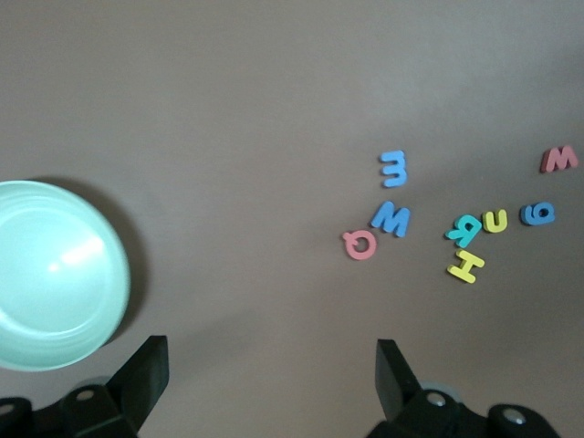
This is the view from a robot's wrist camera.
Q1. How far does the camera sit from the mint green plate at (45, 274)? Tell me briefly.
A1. Maybe 37.7 cm.

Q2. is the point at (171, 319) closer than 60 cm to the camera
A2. Yep

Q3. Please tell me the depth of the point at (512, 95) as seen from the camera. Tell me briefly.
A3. It's about 37.9 cm away.

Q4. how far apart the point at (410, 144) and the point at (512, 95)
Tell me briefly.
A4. Roughly 12.3 cm.

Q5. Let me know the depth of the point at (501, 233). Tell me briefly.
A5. Roughly 39.6 cm.

